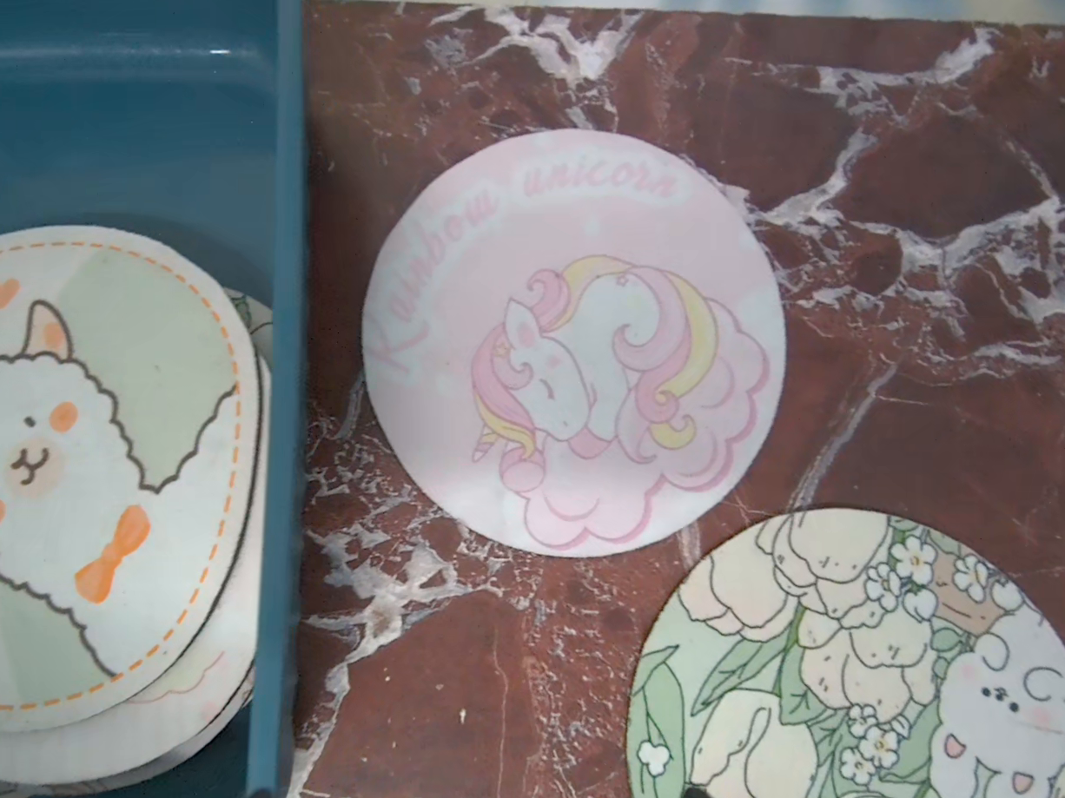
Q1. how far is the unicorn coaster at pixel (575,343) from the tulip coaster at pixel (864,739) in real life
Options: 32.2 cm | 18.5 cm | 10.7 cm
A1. 18.5 cm

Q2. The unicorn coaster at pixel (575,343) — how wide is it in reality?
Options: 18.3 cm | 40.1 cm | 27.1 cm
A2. 18.3 cm

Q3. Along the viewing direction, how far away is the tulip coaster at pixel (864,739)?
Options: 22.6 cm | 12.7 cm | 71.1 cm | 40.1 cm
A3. 22.6 cm

